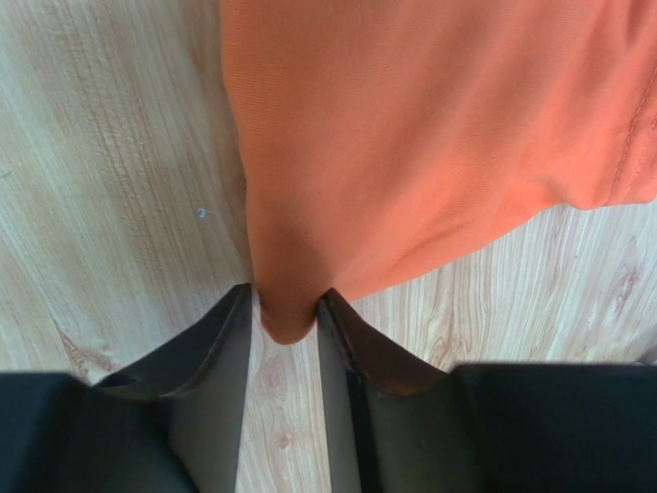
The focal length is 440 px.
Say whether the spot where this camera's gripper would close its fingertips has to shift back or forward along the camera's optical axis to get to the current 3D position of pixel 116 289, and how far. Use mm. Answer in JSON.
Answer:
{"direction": "back", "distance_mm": 19}

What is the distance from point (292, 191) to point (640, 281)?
0.35 meters

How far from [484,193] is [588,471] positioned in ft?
0.56

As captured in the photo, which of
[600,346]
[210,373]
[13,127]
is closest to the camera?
[210,373]

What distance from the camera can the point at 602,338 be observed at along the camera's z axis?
15.22 inches

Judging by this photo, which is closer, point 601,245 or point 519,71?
point 519,71

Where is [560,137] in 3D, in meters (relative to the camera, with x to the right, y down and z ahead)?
(0.106, -0.050, 0.213)

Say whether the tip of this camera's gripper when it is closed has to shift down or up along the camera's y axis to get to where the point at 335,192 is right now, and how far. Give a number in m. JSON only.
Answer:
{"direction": "up", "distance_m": 0.035}

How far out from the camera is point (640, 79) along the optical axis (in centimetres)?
23.4

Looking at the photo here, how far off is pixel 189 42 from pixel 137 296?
0.08m

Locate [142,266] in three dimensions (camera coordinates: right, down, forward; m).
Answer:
(-0.058, 0.006, 0.131)

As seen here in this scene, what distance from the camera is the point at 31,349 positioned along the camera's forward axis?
123 millimetres

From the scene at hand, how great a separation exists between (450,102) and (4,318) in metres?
0.16

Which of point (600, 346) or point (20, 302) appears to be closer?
point (20, 302)

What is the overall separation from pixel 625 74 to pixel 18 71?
251 millimetres

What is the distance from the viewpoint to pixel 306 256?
0.497 feet

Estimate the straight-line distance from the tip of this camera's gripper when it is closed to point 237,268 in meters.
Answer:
0.02

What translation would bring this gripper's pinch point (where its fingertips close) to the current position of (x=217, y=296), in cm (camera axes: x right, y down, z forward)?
(-2.3, 0.1, 0.3)

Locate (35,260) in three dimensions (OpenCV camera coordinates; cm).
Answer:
(-8.0, 0.4, 11.2)

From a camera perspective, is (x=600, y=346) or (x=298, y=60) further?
(x=600, y=346)

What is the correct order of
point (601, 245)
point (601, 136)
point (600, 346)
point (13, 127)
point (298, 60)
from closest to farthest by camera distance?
1. point (13, 127)
2. point (298, 60)
3. point (601, 136)
4. point (601, 245)
5. point (600, 346)

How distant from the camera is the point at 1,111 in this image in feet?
0.31

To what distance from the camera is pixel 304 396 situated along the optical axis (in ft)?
0.67

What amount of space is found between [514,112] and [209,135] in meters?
0.12

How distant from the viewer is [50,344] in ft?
0.41

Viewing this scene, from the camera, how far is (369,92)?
14.1 centimetres

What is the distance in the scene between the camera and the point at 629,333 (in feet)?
1.36
